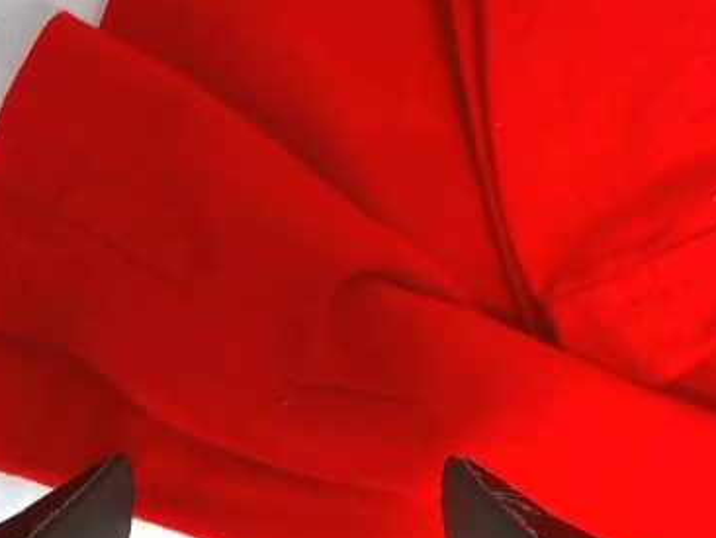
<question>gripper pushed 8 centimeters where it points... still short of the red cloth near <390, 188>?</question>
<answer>no</answer>
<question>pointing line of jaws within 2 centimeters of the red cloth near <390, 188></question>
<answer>no</answer>
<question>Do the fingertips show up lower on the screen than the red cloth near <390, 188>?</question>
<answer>yes</answer>
